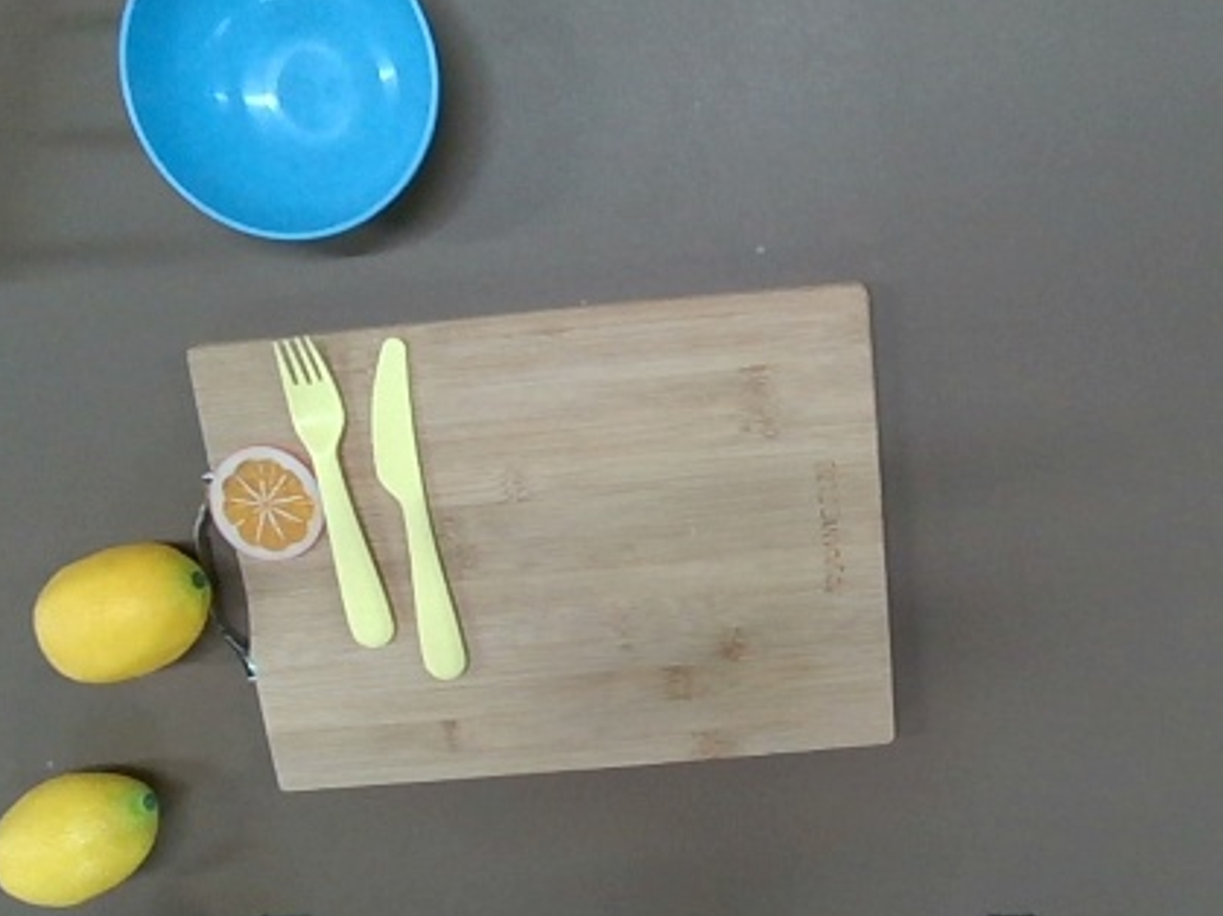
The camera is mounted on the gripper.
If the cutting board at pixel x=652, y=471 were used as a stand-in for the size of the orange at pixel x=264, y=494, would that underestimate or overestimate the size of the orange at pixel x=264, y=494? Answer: Overestimate.
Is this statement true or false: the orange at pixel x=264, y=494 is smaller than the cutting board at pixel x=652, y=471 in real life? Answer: True.
